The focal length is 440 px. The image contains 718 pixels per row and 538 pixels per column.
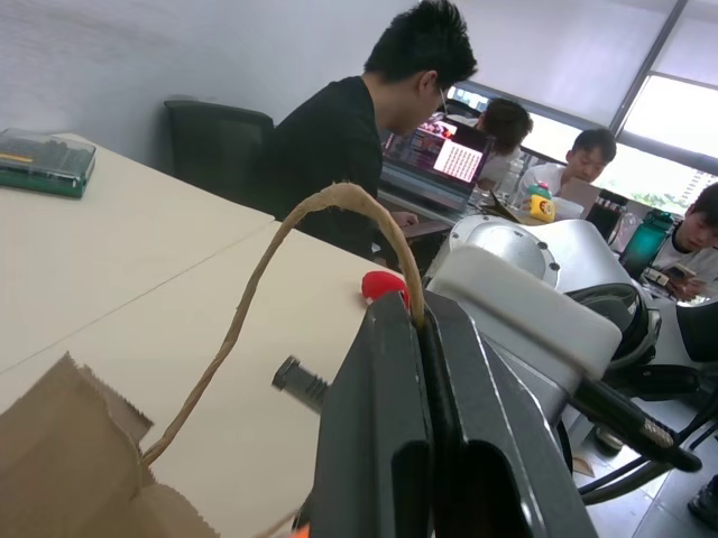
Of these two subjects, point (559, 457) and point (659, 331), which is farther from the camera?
point (659, 331)

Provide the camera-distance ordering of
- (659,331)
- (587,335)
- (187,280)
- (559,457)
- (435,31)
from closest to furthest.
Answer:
1. (559,457)
2. (587,335)
3. (659,331)
4. (187,280)
5. (435,31)

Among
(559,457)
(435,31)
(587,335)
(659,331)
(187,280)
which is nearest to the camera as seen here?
(559,457)

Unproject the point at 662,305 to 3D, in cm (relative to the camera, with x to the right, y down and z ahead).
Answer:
(22.7, 2.6, 32.7)

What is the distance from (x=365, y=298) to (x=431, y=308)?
0.547 m

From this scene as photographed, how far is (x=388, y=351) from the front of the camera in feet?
0.223

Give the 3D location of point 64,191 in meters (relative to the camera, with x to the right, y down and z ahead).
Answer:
(-0.422, -0.115, 0.631)

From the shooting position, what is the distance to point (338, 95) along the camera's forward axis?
0.951 m

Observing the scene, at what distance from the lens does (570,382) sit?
11.3 cm

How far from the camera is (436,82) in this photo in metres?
0.980

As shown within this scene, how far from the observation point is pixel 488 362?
0.068m

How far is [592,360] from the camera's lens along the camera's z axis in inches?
4.38

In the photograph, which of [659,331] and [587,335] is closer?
[587,335]

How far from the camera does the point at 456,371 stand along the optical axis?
6.5 cm

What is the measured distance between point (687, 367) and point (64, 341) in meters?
0.492

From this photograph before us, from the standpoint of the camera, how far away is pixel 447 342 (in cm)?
7.0

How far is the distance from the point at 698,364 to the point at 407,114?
83.4 centimetres

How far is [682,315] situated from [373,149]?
70.9 cm

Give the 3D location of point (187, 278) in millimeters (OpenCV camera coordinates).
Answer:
(-204, 9, 532)

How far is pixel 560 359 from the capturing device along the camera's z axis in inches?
4.44

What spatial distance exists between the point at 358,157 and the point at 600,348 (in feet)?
2.788

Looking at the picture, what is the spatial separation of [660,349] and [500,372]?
314 millimetres

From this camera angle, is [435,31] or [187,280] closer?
[187,280]
